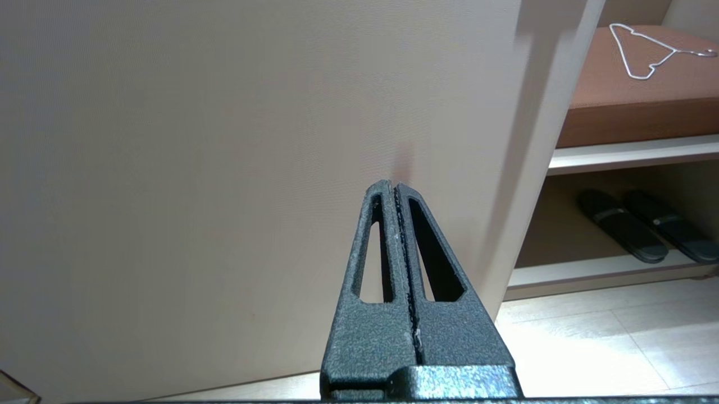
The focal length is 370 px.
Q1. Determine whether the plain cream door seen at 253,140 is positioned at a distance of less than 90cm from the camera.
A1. yep

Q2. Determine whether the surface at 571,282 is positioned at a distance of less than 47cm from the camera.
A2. nope

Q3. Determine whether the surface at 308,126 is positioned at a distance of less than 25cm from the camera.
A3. nope

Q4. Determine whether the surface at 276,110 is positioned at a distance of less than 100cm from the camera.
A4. yep

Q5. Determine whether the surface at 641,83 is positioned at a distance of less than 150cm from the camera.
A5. yep

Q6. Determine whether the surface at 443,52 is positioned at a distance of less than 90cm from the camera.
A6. yep

